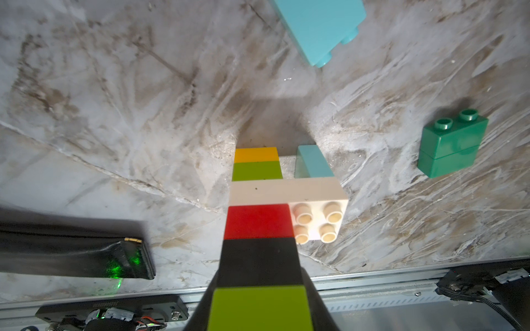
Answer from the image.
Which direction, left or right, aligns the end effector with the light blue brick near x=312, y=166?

right

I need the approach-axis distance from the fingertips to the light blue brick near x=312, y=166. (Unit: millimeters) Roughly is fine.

52mm

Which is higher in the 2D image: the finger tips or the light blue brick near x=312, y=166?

the light blue brick near x=312, y=166

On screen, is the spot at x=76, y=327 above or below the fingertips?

below

